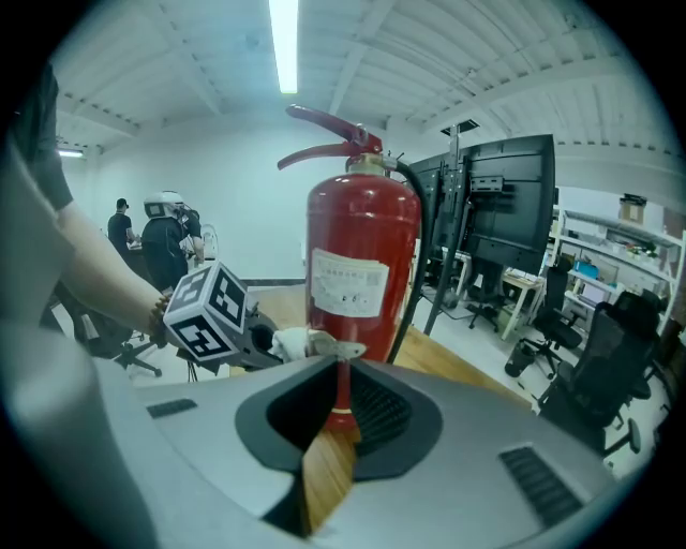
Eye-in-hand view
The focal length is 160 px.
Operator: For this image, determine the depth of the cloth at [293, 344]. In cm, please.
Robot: approximately 22.8 cm
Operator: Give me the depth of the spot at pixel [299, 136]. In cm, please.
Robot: approximately 183.8 cm
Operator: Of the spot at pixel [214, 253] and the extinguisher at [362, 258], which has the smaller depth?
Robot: the extinguisher at [362, 258]
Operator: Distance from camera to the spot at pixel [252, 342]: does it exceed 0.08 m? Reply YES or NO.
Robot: YES
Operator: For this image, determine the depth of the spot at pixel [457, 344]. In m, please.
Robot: approximately 1.408 m
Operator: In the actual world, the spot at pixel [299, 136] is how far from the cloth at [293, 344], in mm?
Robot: approximately 2632 mm
